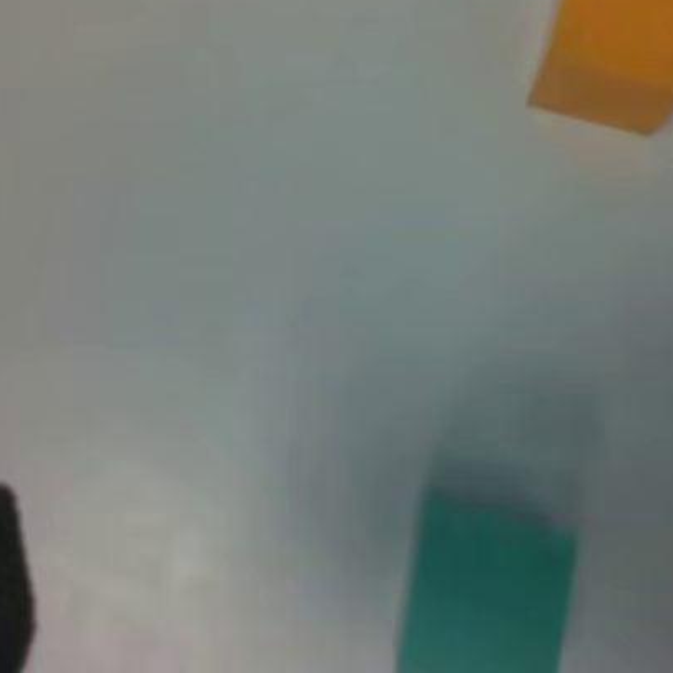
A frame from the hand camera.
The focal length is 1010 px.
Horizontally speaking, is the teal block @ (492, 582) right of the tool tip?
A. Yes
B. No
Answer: A
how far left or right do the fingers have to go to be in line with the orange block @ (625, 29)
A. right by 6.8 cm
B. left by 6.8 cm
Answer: A
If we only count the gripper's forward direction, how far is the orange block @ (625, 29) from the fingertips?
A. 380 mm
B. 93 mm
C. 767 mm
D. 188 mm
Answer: D
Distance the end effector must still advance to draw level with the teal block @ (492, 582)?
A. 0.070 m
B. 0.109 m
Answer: B
